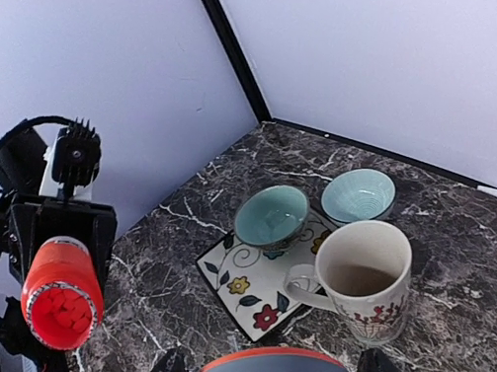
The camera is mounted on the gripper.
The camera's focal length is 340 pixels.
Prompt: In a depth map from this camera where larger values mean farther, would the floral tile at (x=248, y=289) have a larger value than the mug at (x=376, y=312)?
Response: Yes.

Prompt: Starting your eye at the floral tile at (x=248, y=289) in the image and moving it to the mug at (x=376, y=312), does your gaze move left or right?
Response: Right.

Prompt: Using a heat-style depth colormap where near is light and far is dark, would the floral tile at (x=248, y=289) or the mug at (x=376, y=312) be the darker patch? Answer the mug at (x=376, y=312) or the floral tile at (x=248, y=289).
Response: The floral tile.

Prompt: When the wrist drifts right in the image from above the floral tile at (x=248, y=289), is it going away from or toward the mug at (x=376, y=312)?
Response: Toward.

